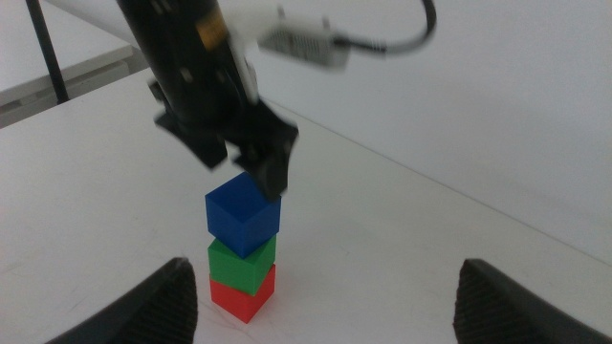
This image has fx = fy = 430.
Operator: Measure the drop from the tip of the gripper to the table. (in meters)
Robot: 0.336 m
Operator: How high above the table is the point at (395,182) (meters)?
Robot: 0.000 m
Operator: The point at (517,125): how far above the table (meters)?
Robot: 0.133 m
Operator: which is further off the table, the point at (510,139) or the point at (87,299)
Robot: the point at (510,139)
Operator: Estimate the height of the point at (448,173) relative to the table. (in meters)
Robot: 0.020 m
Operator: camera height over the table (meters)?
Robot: 0.438 m
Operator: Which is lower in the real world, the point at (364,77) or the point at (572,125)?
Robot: the point at (364,77)
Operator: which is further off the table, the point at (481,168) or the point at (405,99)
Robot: the point at (405,99)
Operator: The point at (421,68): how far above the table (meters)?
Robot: 0.161 m
